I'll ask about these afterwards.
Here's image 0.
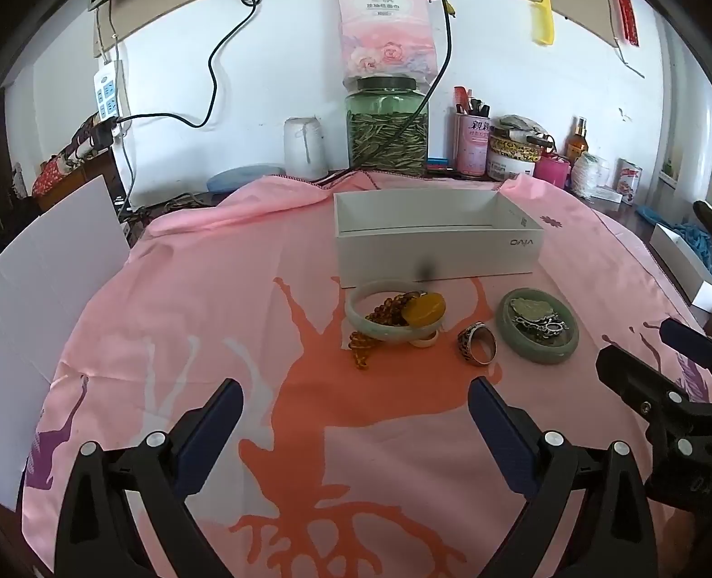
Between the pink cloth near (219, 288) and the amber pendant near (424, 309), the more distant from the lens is the pink cloth.
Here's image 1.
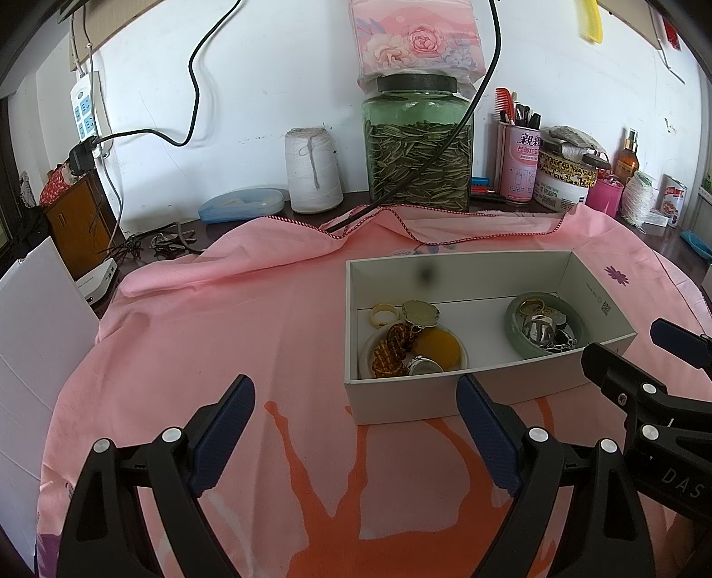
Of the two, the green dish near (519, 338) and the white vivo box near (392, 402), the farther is the green dish.
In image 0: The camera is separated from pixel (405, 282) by 9 inches.
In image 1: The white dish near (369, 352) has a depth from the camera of 7 inches.
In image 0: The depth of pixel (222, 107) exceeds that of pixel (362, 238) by 8 inches.
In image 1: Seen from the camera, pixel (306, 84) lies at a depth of 12 inches.
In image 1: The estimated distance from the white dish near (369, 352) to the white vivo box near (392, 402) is 2 inches.
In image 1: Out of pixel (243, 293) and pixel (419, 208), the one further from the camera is pixel (419, 208).
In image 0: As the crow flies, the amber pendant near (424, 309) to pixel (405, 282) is 3 inches.
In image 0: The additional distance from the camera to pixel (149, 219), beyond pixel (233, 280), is 8 inches.
